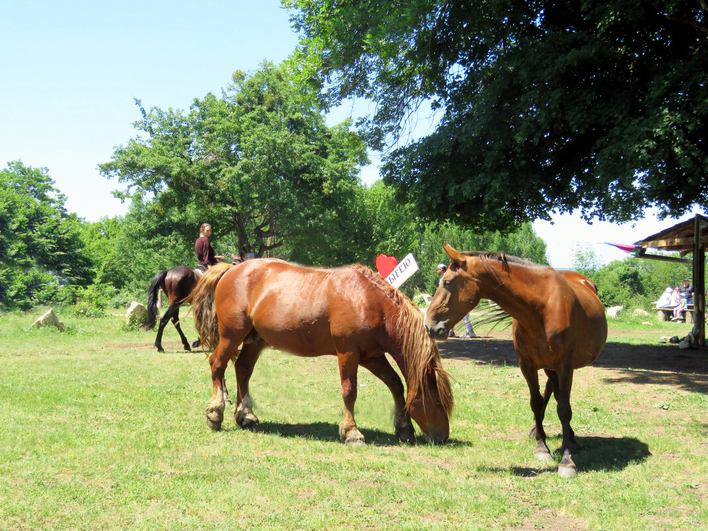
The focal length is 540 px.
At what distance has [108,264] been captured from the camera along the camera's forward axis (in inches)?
2283

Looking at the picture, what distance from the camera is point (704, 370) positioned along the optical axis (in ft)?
36.2

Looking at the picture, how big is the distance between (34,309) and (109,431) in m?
24.2

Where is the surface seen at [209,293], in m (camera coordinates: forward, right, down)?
(7.19, -1.92, 0.37)

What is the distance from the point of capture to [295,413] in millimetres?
7438

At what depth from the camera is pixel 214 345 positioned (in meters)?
7.26

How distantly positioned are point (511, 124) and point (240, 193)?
70.8 ft

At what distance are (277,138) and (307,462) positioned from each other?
27026mm

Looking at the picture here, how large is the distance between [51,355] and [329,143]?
2445 centimetres

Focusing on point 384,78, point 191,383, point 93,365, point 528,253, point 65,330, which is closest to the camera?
point 191,383

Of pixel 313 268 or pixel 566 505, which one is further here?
pixel 313 268

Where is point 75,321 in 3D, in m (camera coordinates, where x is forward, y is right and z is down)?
(20.41, -10.47, 2.12)

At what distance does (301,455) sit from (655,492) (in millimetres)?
3164

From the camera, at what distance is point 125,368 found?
417 inches

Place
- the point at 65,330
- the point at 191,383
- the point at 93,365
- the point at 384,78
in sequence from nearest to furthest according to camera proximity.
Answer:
the point at 191,383, the point at 93,365, the point at 384,78, the point at 65,330

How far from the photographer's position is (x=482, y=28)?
12234mm

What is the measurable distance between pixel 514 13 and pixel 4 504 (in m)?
12.1

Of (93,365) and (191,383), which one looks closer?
(191,383)

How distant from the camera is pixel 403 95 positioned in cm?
1430

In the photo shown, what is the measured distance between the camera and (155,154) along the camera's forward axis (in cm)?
3141

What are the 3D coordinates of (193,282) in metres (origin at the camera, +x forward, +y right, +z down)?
(13.92, -4.12, 0.42)

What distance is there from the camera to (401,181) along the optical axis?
13.3 m

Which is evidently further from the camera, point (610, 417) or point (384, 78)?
point (384, 78)
